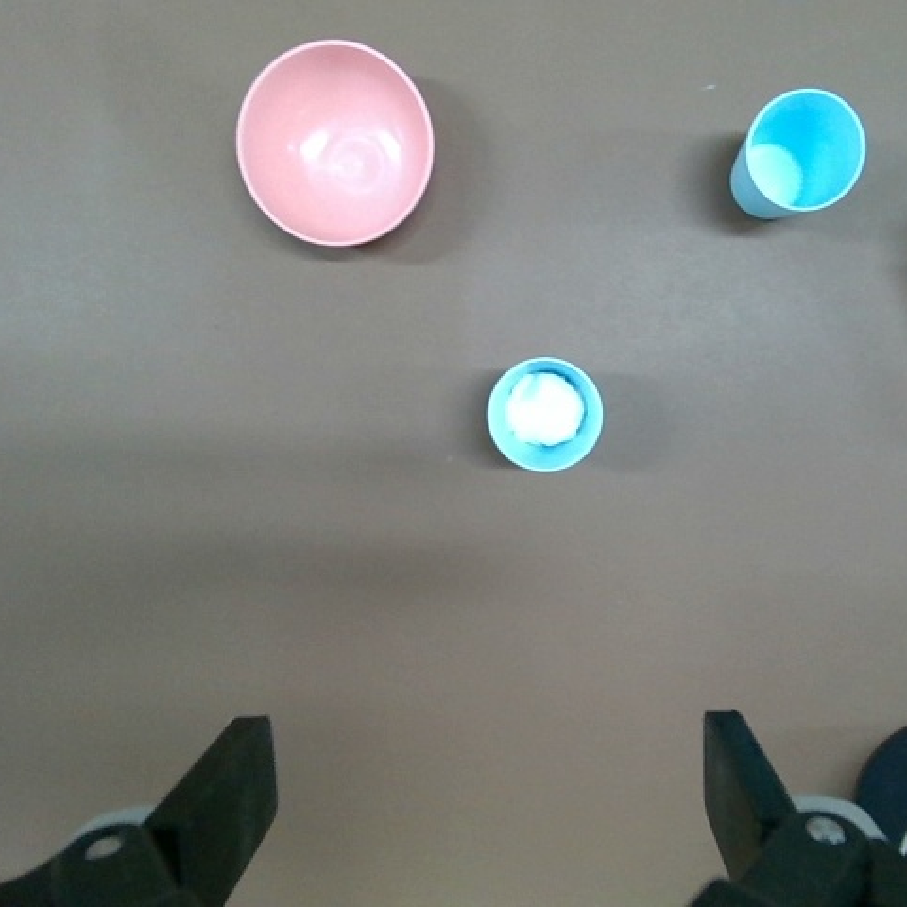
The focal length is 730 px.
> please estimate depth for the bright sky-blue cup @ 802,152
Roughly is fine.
roughly 21 in
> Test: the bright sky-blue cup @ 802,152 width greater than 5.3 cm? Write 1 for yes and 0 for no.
1
